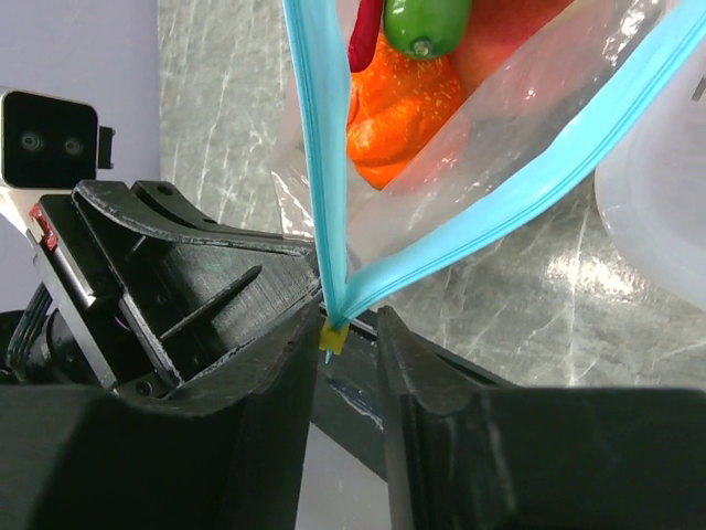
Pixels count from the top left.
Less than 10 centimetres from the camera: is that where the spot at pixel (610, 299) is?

no

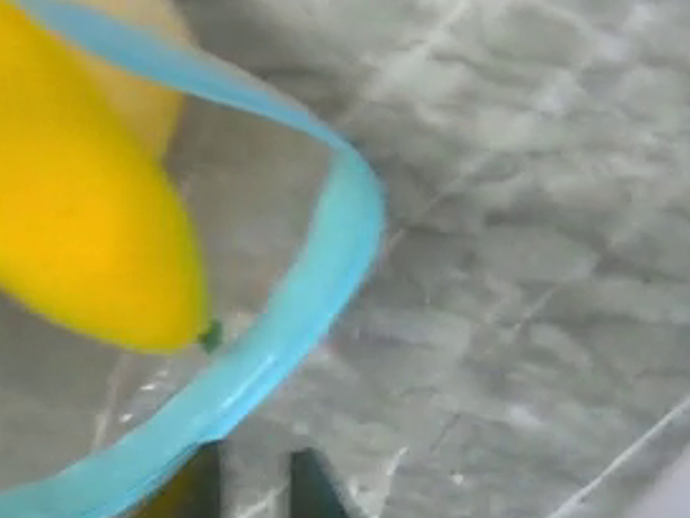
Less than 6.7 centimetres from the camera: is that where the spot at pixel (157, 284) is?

no

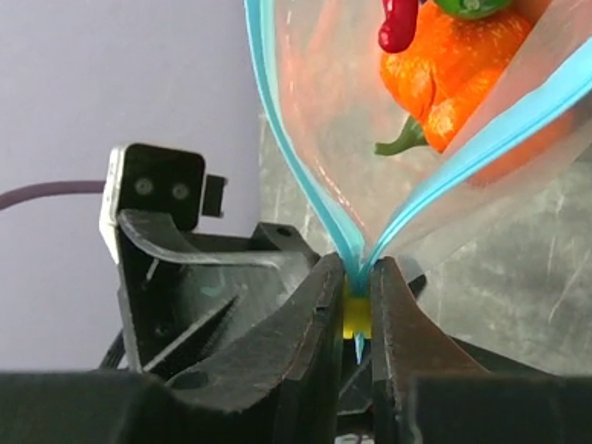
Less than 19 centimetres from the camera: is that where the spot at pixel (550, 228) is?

no

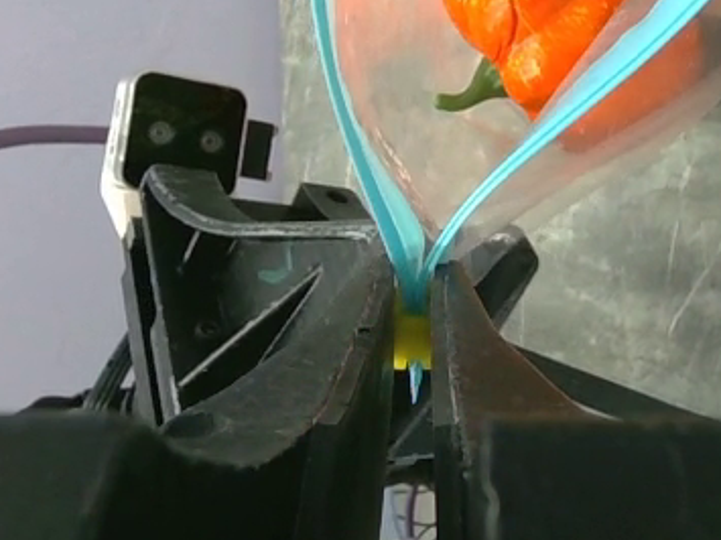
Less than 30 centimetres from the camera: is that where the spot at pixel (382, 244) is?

yes

